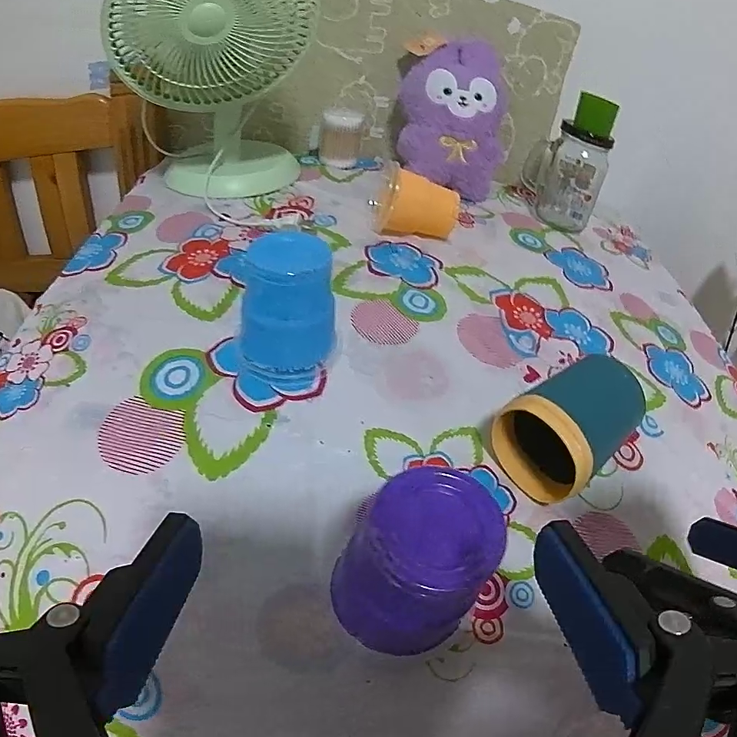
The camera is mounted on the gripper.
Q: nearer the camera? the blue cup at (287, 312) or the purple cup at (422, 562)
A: The purple cup.
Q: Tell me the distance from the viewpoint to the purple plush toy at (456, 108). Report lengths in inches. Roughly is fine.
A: ~20 in.
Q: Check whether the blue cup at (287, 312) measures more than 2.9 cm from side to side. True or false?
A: True.
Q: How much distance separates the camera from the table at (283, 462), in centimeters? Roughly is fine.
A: ~27 cm.
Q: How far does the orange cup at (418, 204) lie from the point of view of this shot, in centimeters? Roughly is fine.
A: ~44 cm.
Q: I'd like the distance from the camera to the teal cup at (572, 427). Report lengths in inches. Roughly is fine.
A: ~9 in.
